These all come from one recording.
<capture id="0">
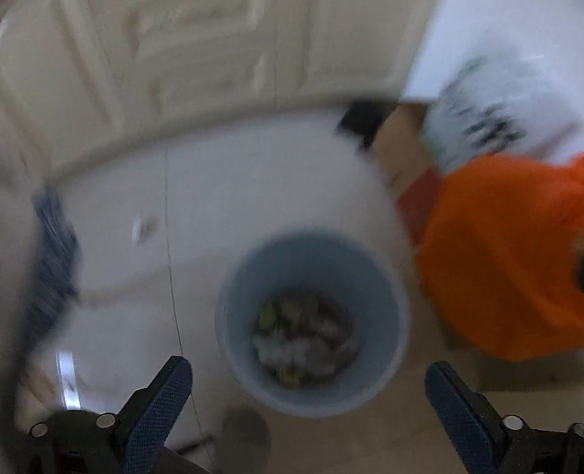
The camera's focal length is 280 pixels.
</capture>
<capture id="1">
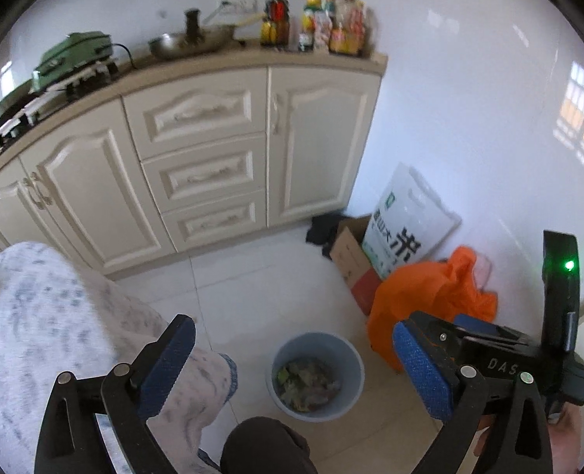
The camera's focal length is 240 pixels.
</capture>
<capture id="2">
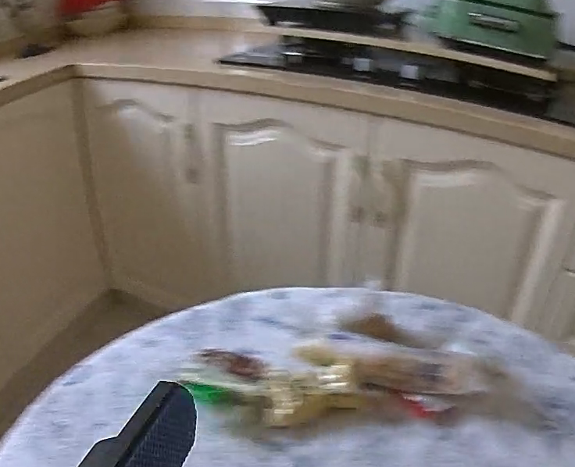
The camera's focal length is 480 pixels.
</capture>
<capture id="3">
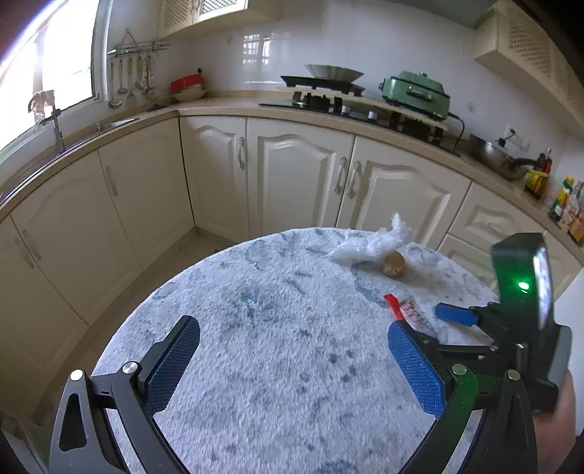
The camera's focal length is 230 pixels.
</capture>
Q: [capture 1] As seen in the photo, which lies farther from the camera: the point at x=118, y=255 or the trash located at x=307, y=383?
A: The point at x=118, y=255.
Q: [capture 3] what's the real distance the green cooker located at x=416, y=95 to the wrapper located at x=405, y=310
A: Approximately 694 millimeters.
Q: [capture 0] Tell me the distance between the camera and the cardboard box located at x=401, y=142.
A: Approximately 654 millimeters.
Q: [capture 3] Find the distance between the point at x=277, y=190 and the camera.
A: Approximately 888 millimeters.
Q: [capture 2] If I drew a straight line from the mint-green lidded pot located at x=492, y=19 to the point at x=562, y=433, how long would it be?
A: Approximately 784 millimeters.
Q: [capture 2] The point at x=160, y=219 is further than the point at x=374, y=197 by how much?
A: Approximately 293 millimeters.
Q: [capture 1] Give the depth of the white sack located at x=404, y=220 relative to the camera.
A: Approximately 694 millimeters.
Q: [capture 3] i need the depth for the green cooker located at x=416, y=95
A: Approximately 514 millimeters.
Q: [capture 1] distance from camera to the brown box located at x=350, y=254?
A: Approximately 941 millimeters.
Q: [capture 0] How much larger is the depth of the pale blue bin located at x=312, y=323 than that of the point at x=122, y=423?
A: Approximately 426 millimeters.
